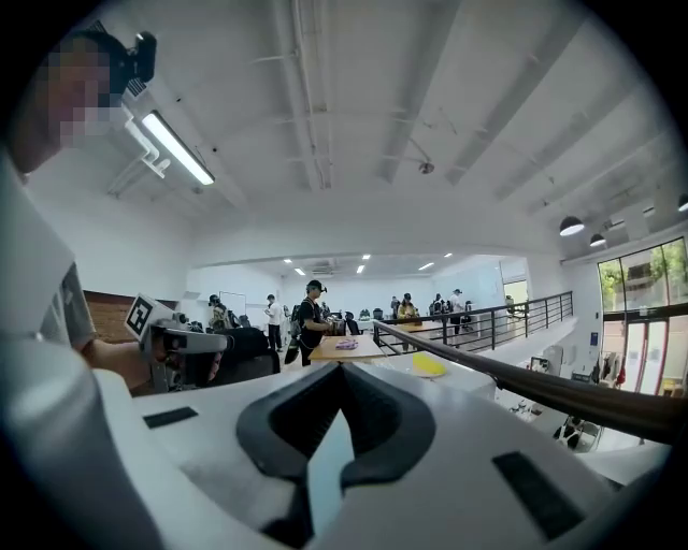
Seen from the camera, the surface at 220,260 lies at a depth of 2.5 meters.
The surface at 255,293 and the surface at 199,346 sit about 5.6 meters from each other.
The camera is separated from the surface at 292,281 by 5.5 meters.
